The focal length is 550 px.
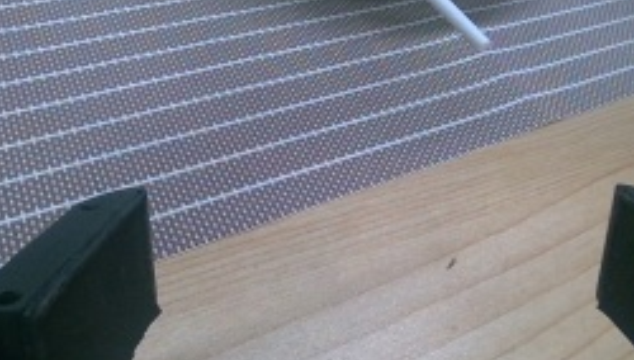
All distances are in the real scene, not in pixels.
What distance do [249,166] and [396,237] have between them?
0.049m

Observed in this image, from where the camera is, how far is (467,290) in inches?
6.05

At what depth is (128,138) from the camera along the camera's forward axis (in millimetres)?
166

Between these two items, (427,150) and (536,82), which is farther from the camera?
(536,82)

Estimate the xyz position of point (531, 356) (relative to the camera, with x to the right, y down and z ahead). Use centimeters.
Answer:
(5.7, 4.7, 14.5)

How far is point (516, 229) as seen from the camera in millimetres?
168

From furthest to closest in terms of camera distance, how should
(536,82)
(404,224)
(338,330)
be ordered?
1. (536,82)
2. (404,224)
3. (338,330)

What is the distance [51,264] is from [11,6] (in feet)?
0.534

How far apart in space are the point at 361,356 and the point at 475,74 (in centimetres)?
11.9

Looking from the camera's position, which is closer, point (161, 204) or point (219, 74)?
point (161, 204)

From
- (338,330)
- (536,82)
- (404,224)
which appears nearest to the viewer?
(338,330)

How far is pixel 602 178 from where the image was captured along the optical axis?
0.613 feet

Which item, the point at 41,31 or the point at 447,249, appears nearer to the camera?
the point at 447,249

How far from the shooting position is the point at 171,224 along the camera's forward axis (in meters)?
0.152

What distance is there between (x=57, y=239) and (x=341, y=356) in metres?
0.085

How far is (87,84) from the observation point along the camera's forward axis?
0.176 meters

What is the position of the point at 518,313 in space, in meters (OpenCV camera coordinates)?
(0.056, 0.037, 0.152)

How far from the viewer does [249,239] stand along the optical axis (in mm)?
153

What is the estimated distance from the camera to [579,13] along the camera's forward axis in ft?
0.797

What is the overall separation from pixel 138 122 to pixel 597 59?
7.20 inches

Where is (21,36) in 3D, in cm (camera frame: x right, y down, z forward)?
(-10.0, -4.8, 18.4)

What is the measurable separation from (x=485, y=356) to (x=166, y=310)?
83 millimetres

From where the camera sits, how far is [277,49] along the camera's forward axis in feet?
0.653
